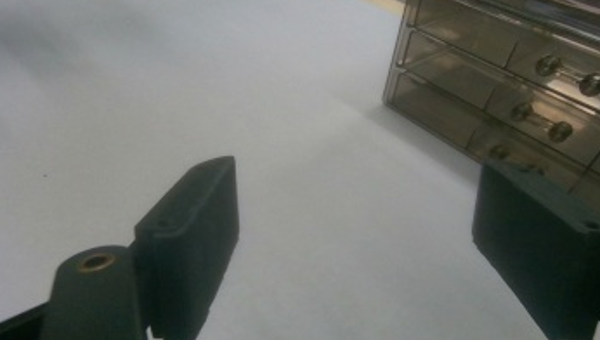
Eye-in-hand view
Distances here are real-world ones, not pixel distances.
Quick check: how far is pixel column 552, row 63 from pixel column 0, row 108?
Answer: 37.2 cm
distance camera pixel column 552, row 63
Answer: 20.7 cm
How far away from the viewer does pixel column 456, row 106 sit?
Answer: 26.5 cm
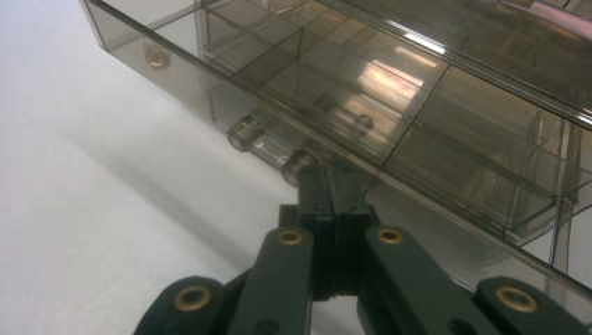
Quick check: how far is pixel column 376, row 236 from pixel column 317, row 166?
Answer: 3.6 cm
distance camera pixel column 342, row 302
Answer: 16.5 cm
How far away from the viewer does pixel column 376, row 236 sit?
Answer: 7.1 cm
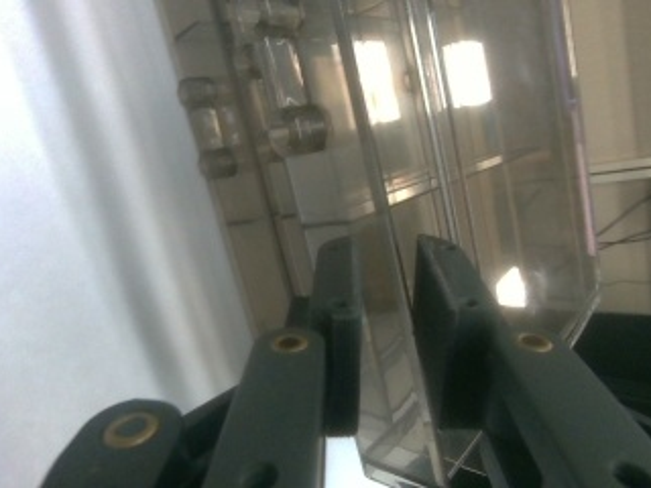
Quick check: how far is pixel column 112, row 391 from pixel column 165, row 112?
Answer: 10.2 cm
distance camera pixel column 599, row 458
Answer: 4.7 cm
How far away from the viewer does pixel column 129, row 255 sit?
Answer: 15.9 cm
